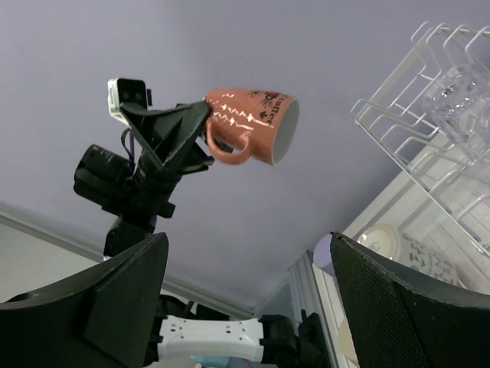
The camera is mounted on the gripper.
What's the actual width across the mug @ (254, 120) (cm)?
6.0 centimeters.

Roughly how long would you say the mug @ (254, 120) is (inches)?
3.5 inches.

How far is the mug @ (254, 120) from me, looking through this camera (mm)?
258 millimeters.

